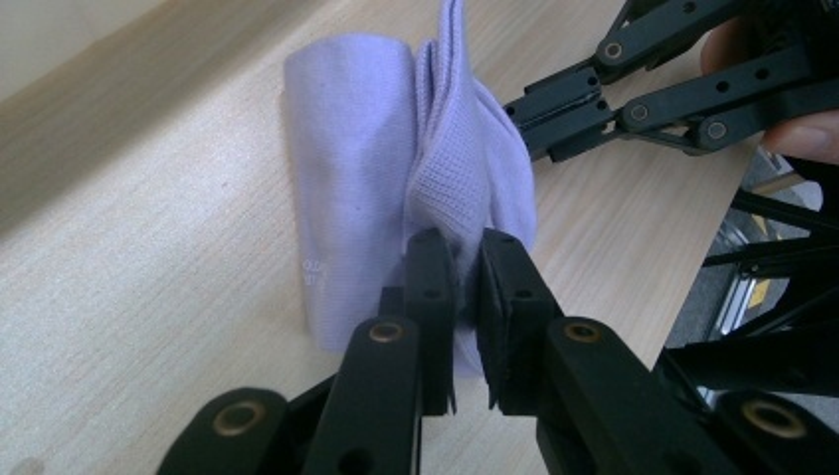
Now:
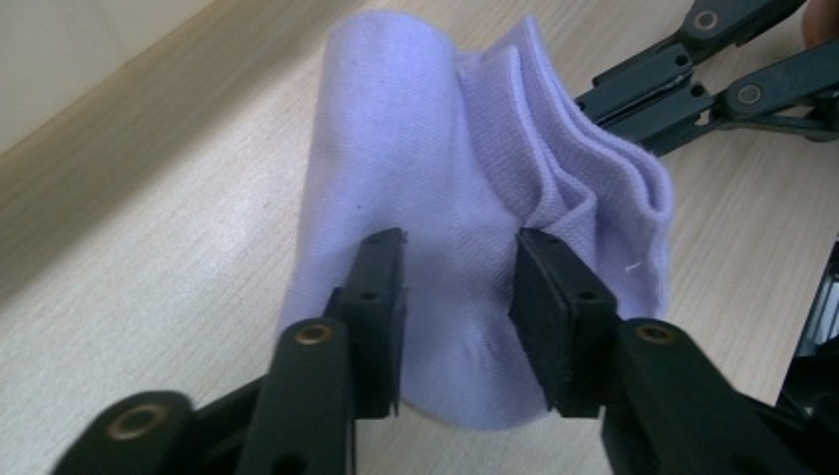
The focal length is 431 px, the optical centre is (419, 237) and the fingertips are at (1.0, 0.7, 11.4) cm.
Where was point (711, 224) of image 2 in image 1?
[614, 223]
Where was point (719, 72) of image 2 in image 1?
[635, 88]
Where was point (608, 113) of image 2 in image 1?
[532, 119]
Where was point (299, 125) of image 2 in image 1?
[258, 114]
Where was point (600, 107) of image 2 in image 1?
[527, 113]
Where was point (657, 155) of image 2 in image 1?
[561, 158]
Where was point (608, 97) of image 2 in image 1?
[534, 105]
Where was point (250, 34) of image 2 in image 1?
[214, 25]
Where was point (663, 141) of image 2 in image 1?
[575, 144]
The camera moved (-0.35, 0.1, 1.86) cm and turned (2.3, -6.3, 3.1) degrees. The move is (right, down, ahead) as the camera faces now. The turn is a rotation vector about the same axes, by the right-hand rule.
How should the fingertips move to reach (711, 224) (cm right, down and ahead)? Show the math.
Match in image 1: (614, 223)
Lens distortion: small
With the camera's turn undone = (614, 223) rotated by (-2.3, 6.3, -3.1) degrees = (673, 228)
Shift in x = 673 − 711 = -38 px
Pixels from centre = 673 − 419 = 254 px
Depth = (focal length × move right − pixels from centre × move ahead) ÷ shift = (431 × (-0.35) − 254 × 1.86) ÷ (-38) = (-150.85 − 472.44) ÷ (-38) = -623.29 ÷ (-38) = 16.4 cm
Right of the camera = (x − centre x) × depth ÷ focal length = (711 − 419) × 16.4 ÷ 431 = 11.1 cm
Down from the camera = (y − centre y) × depth ÷ focal length = (224 − 237) × 16.4 ÷ 431 = -0.5 cm
Offset = (right, down, depth) − fingertips = (11.1, -0.5, 16.4) − (1.0, 0.7, 11.4) = (10.1, -1.2, 5.0) cm
Between the fingers? no
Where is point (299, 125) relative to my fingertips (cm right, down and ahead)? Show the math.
Match in image 1: (258, 114)
Lens distortion: small
With the camera's turn undone = (258, 114) rotated by (-2.3, 6.3, -3.1) degrees = (306, 144)
Shift in y = 144 − 125 = 19 px
Pixels from centre = 144 − 237 = -93 px
Depth = (focal length × move down − pixels from centre × move ahead) ÷ shift = (431 × 0.1 − (-93) × 1.86) ÷ 19 = (43.1 − (-172.98)) ÷ 19 = 216.08 ÷ 19 = 11.4 cm
Right of the camera = (x − centre x) × depth ÷ focal length = (299 − 419) × 11.4 ÷ 431 = -3.2 cm
Down from the camera = (y − centre y) × depth ÷ focal length = (125 − 237) × 11.4 ÷ 431 = -3.0 cm
Offset = (right, down, depth) − fingertips = (-3.2, -3.0, 11.4) − (1.0, 0.7, 11.4) = (-4.2, -3.7, 0.0) cm
Between the fingers? no
